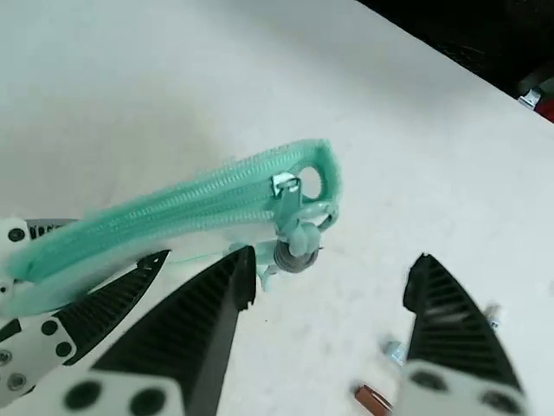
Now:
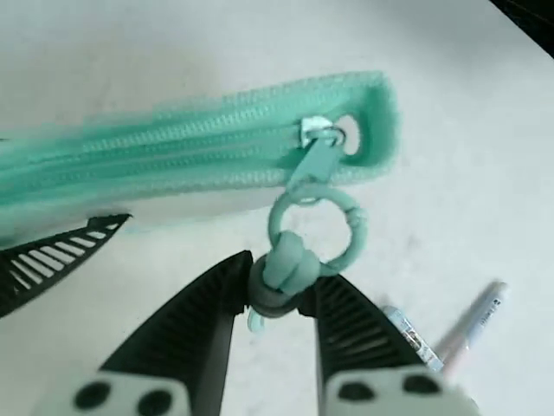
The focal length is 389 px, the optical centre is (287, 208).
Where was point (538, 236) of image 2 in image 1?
[524, 257]
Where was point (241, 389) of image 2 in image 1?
out of view
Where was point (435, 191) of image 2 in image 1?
[421, 228]
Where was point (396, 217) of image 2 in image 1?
[388, 255]
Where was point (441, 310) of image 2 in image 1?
hidden
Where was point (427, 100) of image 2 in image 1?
[400, 149]
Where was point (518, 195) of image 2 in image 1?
[499, 222]
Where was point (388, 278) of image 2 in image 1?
[388, 313]
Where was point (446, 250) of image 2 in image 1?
hidden
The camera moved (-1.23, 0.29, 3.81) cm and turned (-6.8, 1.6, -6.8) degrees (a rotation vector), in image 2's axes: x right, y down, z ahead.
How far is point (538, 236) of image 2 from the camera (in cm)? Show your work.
Match in image 1: (524, 257)
Lens distortion: small
Corrected for the turn = (524, 257) rotated by (6.8, -1.6, 6.8) degrees = (502, 237)
Disparity in x = 502 − 538 = -36 px
Pixels from centre = 502 − 287 = 215 px
Depth = (focal length × move right − pixels from centre × move ahead) ÷ disparity = (389 × (-1.23) − 215 × 3.81) ÷ (-36) = (-478.47 − 819.15) ÷ (-36) = -1297.62 ÷ (-36) = 36.0 cm
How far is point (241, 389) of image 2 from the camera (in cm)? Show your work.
Match in image 1: out of view, so can't triangulate
Estimated depth ≈ 29.5 cm
